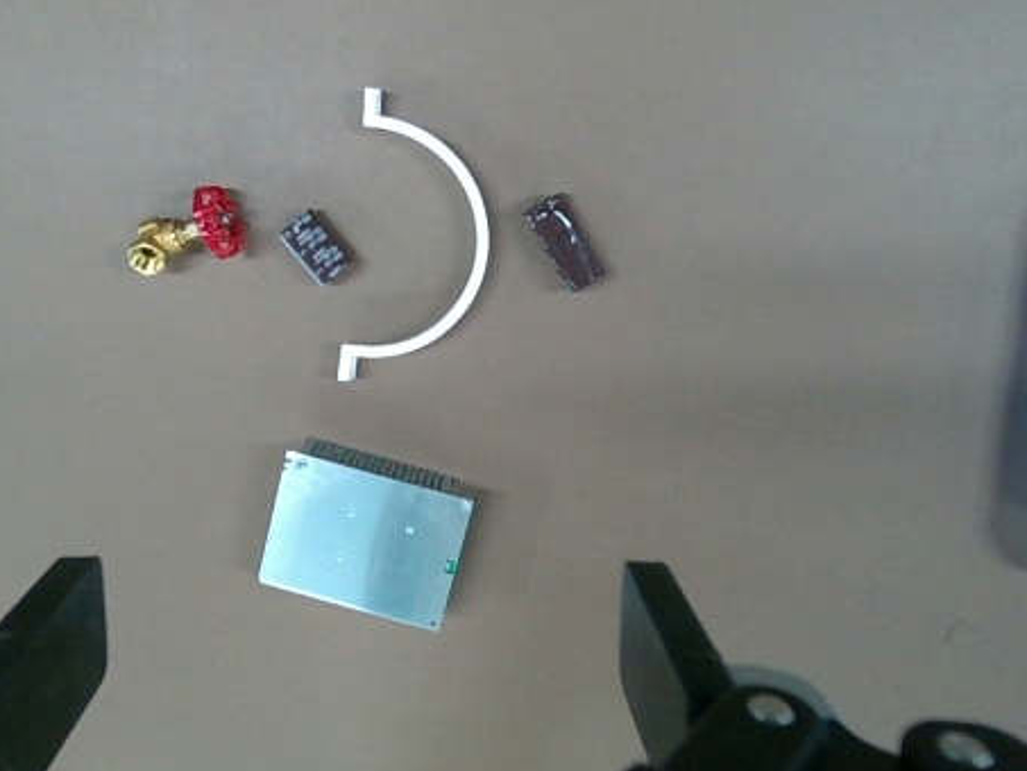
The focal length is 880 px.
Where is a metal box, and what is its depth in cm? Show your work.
Location: (368, 529)
Edge pixels: (276, 507), (459, 558)
Size in pixels = √((459 - 276)² + (558 - 507)²) = 190 px
True size ≈ 12.9 cm
Distance from the camera = focal length × true size / size in pixels = 880 × 12.9 / 190 = 59.7 cm
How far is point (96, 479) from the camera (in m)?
0.648
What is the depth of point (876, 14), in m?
0.564
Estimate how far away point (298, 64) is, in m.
0.600
